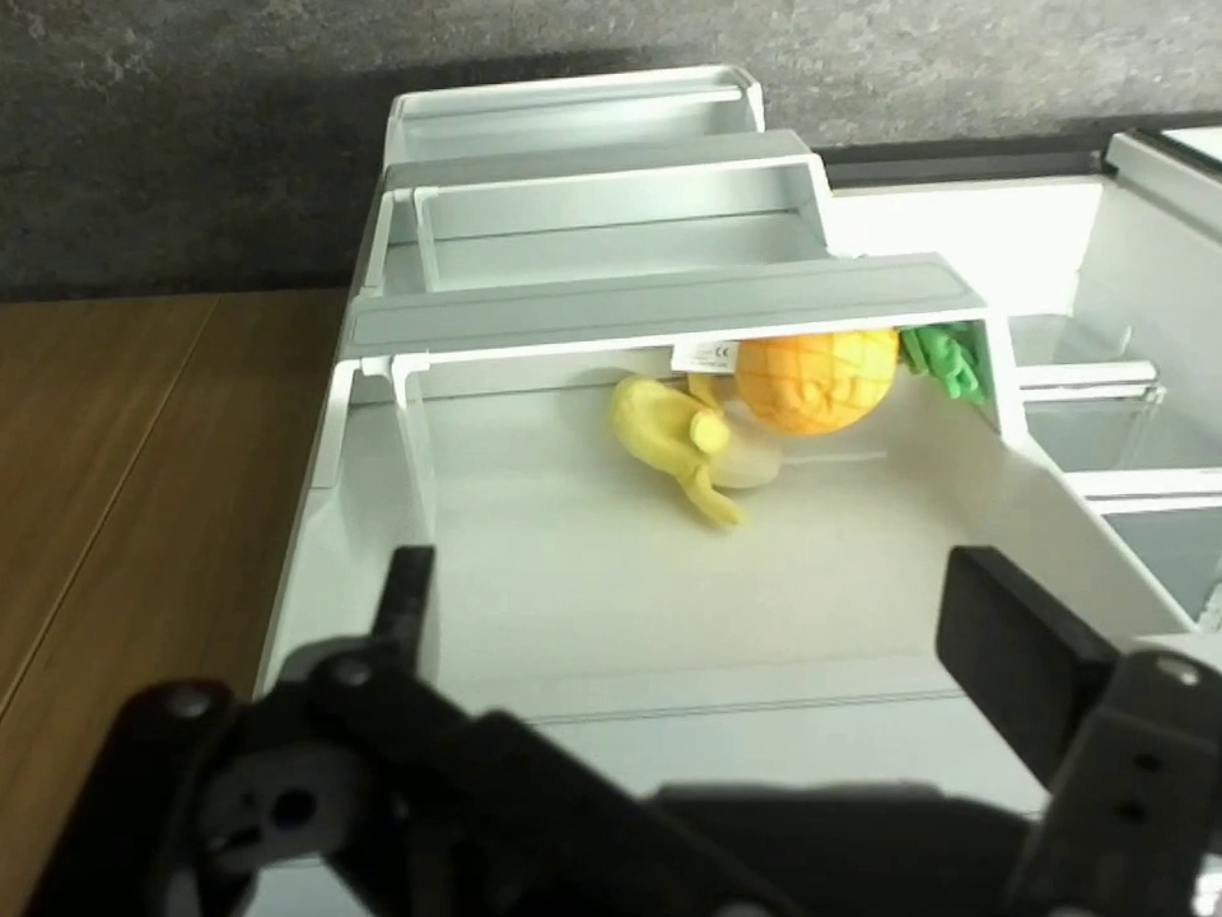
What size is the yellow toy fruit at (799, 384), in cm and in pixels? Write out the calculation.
True size ~ 9.1 cm
Opposite edges: (738, 390), (892, 377)
Size in the image = sqrt((892 - 738)**2 + (390 - 377)**2) = 155 px
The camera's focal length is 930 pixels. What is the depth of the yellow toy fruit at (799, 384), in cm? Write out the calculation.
Depth = focal length * true size / size in the image = 930 * 9.1 / 155 = 54.6 cm
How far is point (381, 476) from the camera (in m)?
0.634
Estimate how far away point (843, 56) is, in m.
1.323
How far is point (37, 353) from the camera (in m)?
1.346
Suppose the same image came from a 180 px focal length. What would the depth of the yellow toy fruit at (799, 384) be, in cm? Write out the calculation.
Depth = focal length * true size / size in the image = 180 * 9.1 / 155 = 10.6 cm
